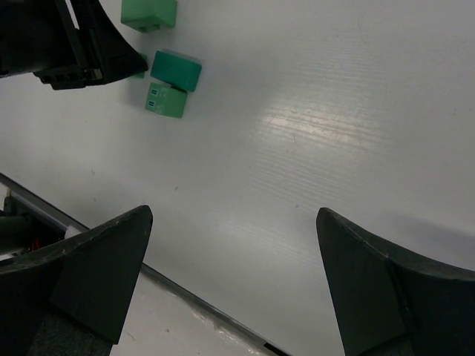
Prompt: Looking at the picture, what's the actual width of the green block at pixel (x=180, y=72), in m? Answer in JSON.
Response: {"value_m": 0.030}

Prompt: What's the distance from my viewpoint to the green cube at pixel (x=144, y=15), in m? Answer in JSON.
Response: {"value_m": 0.313}

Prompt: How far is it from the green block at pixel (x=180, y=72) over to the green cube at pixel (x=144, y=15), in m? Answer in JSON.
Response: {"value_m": 0.077}

